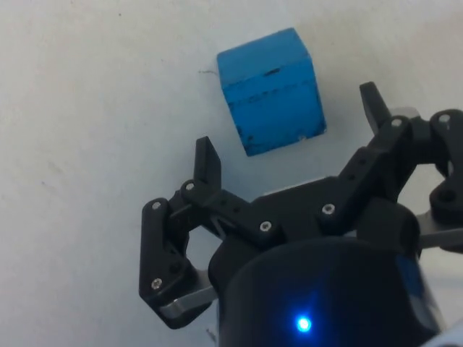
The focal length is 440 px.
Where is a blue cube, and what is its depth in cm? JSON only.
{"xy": [270, 90], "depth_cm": 23.7}
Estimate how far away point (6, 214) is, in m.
0.335
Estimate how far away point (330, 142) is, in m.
0.318
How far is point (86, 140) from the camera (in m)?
0.303
